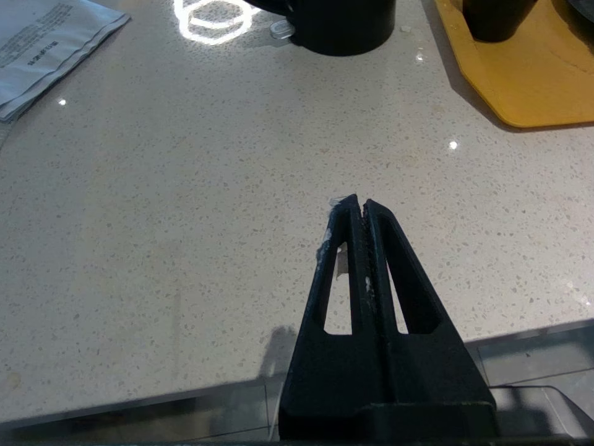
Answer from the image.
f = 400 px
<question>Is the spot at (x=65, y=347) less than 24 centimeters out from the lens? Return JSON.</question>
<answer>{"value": false}</answer>
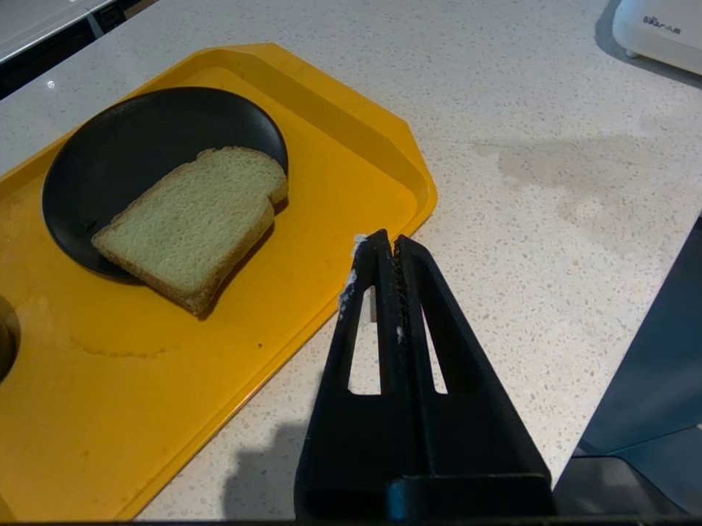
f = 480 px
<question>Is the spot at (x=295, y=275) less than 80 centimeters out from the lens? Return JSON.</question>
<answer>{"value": true}</answer>
